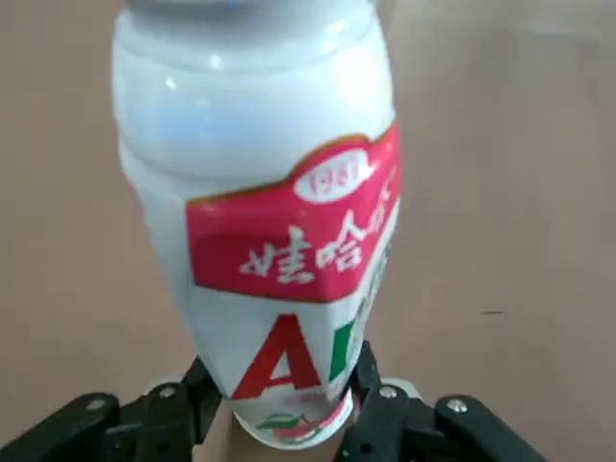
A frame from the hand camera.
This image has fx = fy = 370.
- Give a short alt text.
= White bottle held by a black gripper
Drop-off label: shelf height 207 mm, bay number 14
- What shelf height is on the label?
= The label gives a shelf height of 207 mm.
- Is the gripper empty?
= No, it isn't empty.
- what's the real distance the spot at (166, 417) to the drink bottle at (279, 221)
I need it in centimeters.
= 6.5
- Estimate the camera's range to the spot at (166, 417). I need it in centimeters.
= 9.2
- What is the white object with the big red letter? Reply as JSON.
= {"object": "drink bottle"}
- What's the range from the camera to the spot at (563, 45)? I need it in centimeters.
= 39.2
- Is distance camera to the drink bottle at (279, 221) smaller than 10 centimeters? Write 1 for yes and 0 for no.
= 1
